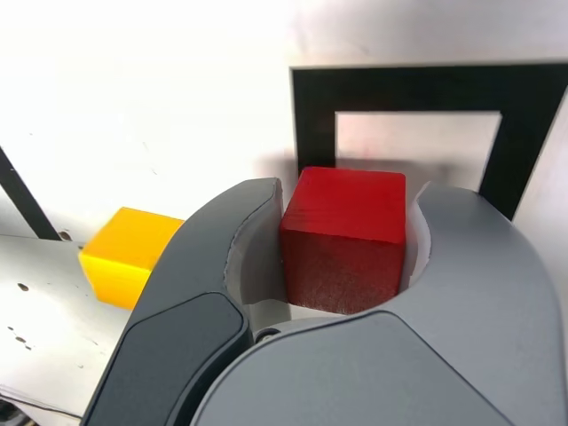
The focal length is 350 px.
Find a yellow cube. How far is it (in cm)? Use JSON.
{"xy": [130, 254], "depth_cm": 17.7}
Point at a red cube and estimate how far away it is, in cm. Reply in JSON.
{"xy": [345, 238], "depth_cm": 10.7}
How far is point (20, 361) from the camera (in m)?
0.406
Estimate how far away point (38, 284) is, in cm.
28.3
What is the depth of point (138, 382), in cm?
6.1
